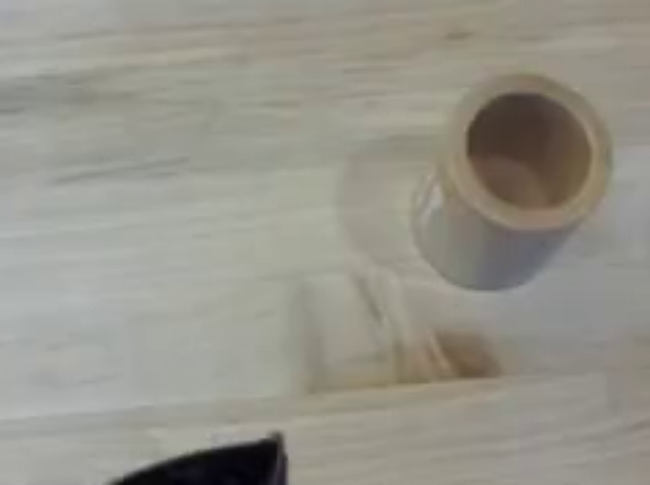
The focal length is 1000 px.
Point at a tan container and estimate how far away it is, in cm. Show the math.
Location: (522, 176)
Endpoints: (477, 285), (556, 84)
Size in pixels = sqrt((556 - 477)^2 + (285 - 84)^2) = 216 px
Physical size ≈ 7.6 cm
Depth = focal length * physical size / size in pixels = 1000 * 7.6 / 216 = 35.2 cm
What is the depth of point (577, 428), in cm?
37.4
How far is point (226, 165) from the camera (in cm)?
38.9
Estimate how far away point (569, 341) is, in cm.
38.2
